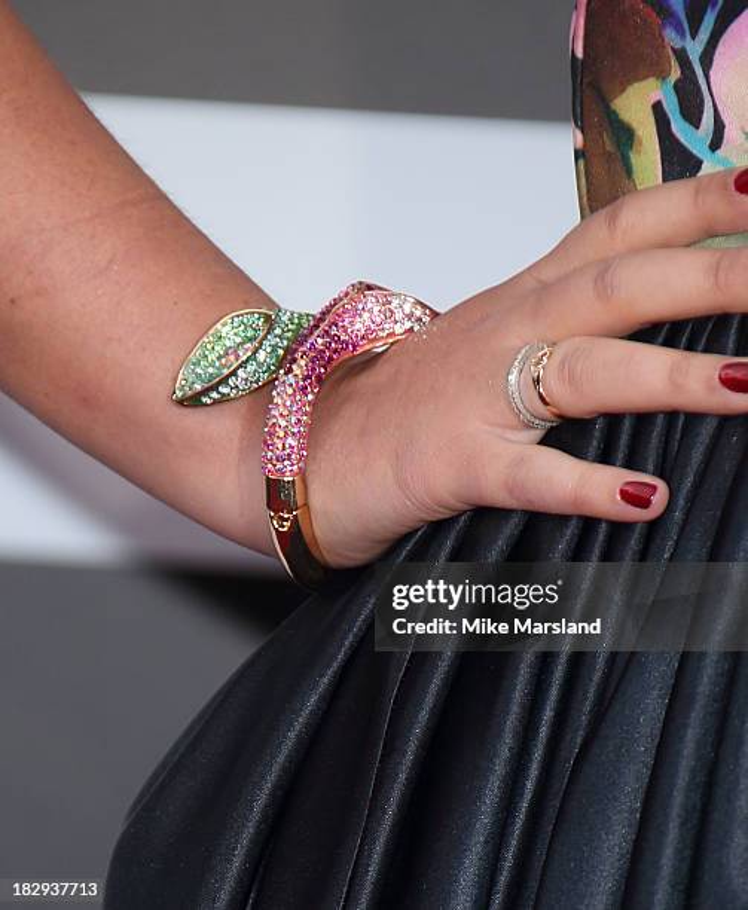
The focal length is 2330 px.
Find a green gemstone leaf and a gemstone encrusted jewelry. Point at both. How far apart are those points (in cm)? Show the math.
Green gemstone leaf: pixel (222, 351), depth ≈ 59.5 cm
Gemstone encrusted jewelry: pixel (298, 397), depth ≈ 57.5 cm
Offset in the image plane ≈ 2.3 cm
Depth offset = 59.5 - 57.5 = 2.0 cm
Total distance = sqrt(offset in the image plane^2 + depth offset^2) = sqrt(2.3^2 + 2.0^2) = 3.0 cm
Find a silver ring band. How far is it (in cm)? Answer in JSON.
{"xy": [518, 388], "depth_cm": 53.0}
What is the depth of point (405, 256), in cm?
75.1
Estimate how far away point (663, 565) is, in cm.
50.6
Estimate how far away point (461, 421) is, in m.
0.541
